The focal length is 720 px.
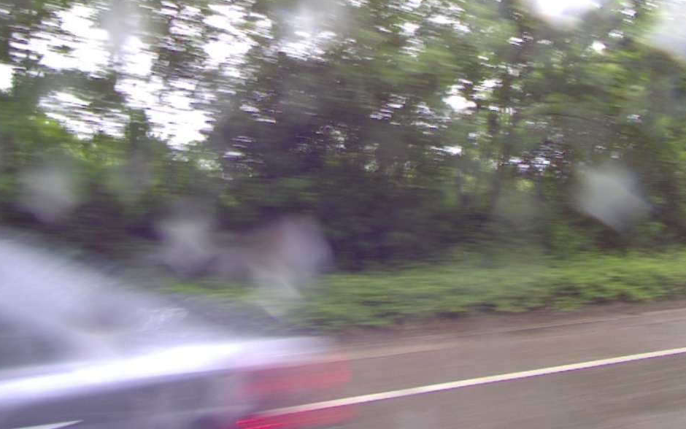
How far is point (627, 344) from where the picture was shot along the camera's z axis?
788 centimetres

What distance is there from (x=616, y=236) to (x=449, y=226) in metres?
3.36

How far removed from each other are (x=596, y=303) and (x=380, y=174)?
10.4ft

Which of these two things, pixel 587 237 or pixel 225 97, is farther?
pixel 587 237

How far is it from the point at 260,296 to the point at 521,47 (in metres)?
8.51

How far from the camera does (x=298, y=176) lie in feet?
26.1

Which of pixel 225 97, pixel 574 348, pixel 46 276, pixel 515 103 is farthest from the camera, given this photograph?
pixel 515 103

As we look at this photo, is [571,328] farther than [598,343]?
Yes

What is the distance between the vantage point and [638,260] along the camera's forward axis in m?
10.9

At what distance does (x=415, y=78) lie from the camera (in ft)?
23.1

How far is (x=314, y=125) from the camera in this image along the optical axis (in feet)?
30.6

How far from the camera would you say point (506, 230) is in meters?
11.3

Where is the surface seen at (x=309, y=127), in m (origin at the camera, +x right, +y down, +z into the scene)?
(-0.44, -1.08, 9.26)

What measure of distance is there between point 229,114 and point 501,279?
384 cm

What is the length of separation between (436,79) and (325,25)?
207 cm

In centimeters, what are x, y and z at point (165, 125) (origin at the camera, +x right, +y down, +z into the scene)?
(-239, -114, 939)

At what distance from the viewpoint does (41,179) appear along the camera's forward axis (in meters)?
7.30

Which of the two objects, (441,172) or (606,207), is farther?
(606,207)

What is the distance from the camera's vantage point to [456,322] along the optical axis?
8063 mm

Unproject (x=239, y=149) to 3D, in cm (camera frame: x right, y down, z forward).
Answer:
(-142, -84, 964)

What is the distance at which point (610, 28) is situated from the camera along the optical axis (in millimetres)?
9944

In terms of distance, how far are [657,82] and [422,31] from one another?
11.2ft

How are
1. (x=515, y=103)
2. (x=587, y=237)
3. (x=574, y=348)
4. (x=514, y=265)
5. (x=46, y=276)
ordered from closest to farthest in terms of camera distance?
1. (x=46, y=276)
2. (x=574, y=348)
3. (x=514, y=265)
4. (x=515, y=103)
5. (x=587, y=237)
